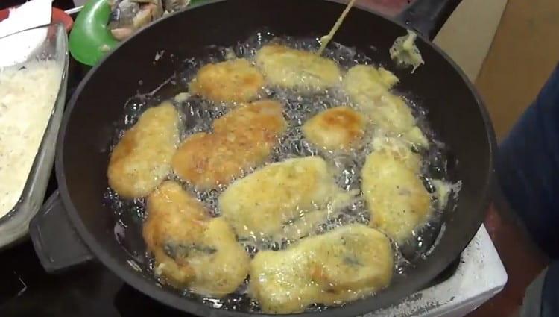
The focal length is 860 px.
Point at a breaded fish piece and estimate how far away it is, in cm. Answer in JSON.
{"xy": [322, 270], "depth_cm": 55.8}
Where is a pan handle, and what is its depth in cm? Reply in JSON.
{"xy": [57, 237], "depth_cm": 55.2}
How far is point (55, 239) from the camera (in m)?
0.55
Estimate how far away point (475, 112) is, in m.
0.60
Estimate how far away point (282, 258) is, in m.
0.57
